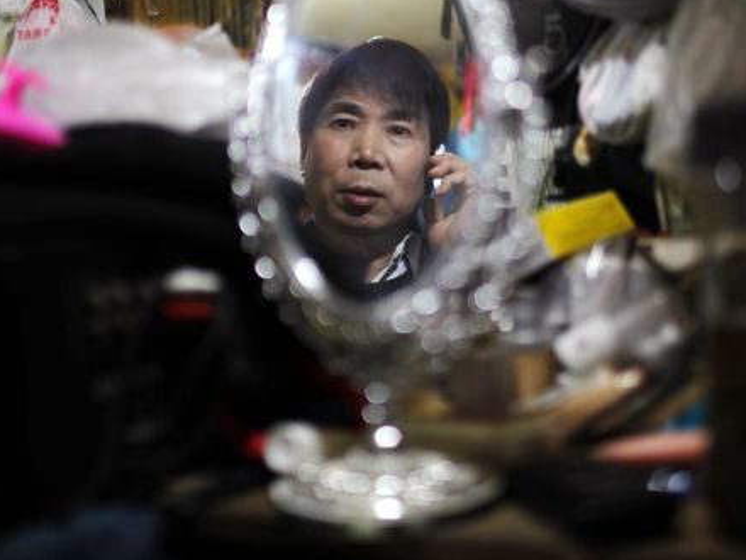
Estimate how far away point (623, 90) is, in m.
1.061
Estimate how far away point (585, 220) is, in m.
1.053
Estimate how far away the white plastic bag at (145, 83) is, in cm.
92.4
